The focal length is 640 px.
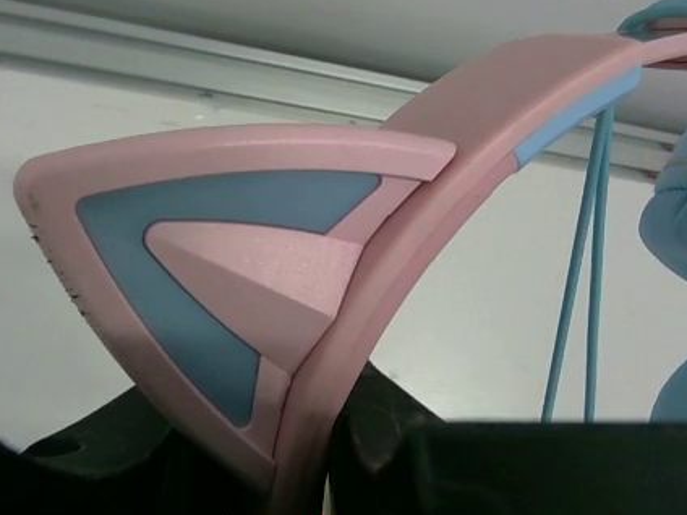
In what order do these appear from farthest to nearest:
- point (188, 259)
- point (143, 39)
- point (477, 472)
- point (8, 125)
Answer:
1. point (143, 39)
2. point (8, 125)
3. point (188, 259)
4. point (477, 472)

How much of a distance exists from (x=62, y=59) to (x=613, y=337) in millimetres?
471

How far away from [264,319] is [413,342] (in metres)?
0.400

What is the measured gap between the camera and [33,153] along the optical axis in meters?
0.404

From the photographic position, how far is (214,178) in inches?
2.78

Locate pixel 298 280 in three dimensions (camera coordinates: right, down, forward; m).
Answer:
(-0.006, 0.003, 0.077)

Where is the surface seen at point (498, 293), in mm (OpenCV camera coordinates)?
(119, 28, 497)

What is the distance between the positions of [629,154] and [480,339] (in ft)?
0.764

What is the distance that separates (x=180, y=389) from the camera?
0.244 ft

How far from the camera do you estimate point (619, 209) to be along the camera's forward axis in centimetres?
54.9

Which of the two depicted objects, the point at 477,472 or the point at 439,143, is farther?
the point at 439,143

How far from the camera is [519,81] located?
88 millimetres

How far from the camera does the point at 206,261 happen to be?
0.072 m

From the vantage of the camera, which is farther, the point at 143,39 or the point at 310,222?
the point at 143,39

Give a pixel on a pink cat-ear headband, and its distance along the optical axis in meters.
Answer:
[428,169], 0.080 meters

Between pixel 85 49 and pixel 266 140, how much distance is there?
16.74 inches

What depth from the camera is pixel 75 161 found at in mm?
65

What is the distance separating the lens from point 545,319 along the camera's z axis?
507 mm

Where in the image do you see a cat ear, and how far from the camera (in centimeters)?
(217, 250), 7.3 centimeters
